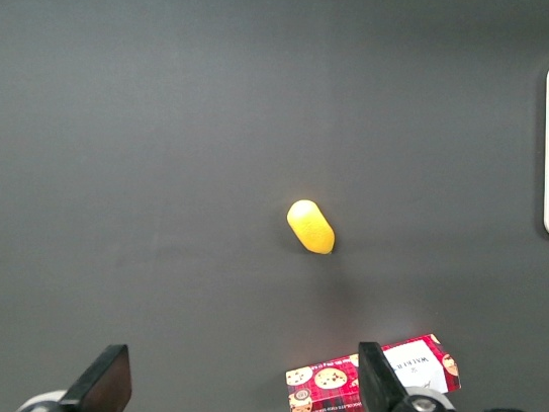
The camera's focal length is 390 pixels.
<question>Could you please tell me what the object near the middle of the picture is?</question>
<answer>A smooth yellow object, like a mango</answer>
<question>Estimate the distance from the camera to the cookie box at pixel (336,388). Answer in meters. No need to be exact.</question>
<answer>0.54 m.</answer>
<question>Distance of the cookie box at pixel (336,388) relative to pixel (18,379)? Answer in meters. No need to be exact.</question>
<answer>0.49 m.</answer>
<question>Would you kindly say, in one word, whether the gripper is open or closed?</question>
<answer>Open</answer>
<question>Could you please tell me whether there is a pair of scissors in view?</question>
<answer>No, there are no scissors</answer>
